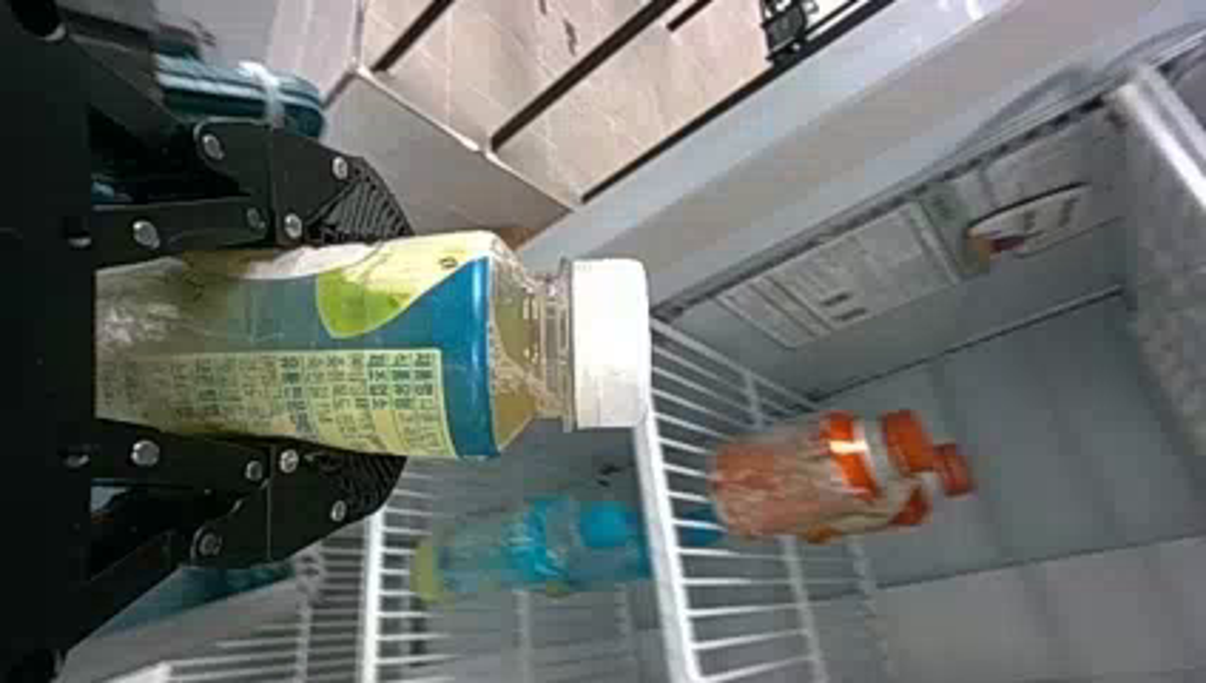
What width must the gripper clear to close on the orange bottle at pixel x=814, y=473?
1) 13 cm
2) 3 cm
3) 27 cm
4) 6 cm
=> 4
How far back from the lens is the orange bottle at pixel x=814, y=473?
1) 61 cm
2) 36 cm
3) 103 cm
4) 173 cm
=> 2
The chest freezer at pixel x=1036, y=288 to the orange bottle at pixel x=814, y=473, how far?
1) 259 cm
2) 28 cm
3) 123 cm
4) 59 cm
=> 2
